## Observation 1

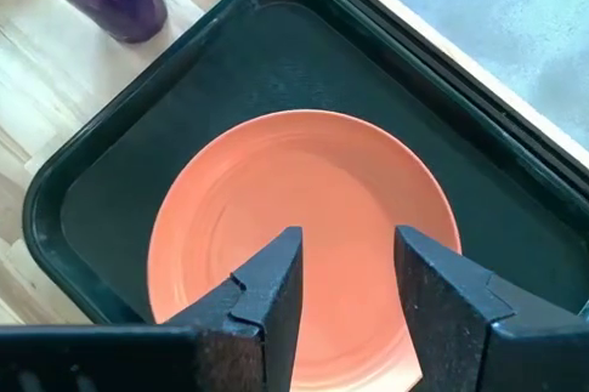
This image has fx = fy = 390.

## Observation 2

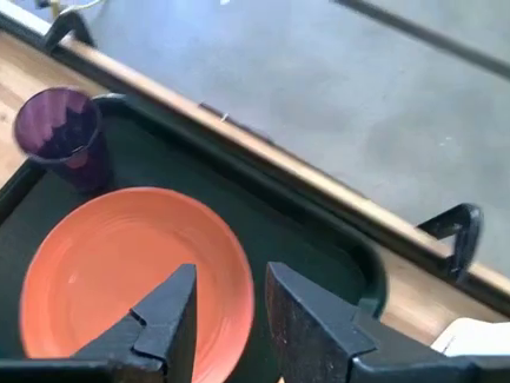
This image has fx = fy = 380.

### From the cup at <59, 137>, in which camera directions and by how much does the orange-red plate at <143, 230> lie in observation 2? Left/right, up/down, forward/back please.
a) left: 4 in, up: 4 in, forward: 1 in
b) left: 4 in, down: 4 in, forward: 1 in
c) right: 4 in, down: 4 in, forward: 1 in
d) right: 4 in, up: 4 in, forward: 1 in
c)

